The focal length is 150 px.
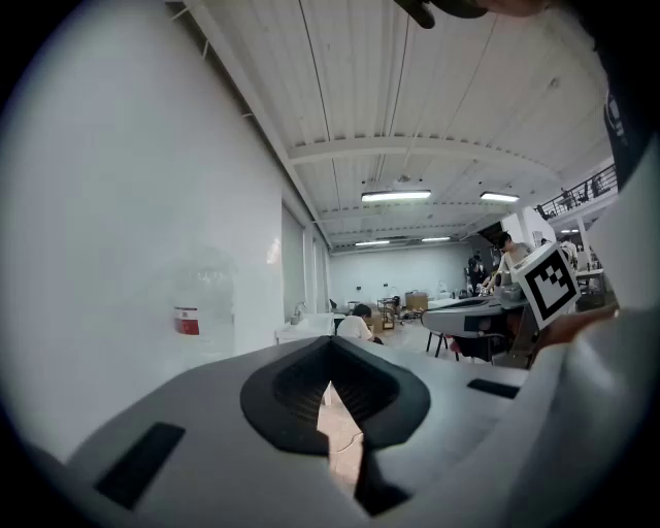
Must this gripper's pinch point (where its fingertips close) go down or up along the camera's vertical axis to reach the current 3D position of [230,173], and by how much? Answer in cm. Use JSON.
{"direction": "up", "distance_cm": 68.2}

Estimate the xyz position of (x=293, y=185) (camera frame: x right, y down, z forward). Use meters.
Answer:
(-0.555, -1.252, 2.370)

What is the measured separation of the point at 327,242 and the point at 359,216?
1.390 meters

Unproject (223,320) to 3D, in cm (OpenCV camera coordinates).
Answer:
(-41.0, 23.0, 52.9)

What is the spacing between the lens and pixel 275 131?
124.5cm

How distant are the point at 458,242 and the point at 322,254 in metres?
4.674

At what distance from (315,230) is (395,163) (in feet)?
7.753

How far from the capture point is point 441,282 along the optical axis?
4.452 metres

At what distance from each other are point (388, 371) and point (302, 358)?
0.144 ft

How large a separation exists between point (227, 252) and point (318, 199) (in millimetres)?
2399

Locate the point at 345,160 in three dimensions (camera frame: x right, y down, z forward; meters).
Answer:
(0.260, -1.432, 1.972)

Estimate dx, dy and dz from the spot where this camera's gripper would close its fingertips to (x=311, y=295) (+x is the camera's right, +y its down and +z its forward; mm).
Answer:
(-336, 657, 3131)

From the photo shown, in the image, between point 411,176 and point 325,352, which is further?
point 411,176

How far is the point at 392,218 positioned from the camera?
3715mm

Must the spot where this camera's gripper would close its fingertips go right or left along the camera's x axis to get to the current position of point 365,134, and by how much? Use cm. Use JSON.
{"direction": "right", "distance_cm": 45.0}

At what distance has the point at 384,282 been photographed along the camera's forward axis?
462.2cm

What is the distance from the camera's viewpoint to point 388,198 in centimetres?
239.8

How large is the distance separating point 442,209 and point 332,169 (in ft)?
10.061

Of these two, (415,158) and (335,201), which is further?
(335,201)

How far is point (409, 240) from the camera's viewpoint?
14.717ft

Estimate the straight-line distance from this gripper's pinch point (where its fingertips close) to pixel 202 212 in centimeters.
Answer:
97.1

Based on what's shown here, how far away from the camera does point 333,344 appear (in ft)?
0.316

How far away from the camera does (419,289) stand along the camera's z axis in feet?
14.762

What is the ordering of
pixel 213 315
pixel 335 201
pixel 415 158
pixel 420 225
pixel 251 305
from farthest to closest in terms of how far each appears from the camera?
pixel 420 225 → pixel 335 201 → pixel 415 158 → pixel 251 305 → pixel 213 315

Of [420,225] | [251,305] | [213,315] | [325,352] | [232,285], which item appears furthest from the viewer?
[420,225]

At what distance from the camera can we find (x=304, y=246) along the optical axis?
342.7 centimetres

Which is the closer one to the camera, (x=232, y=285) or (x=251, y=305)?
(x=232, y=285)
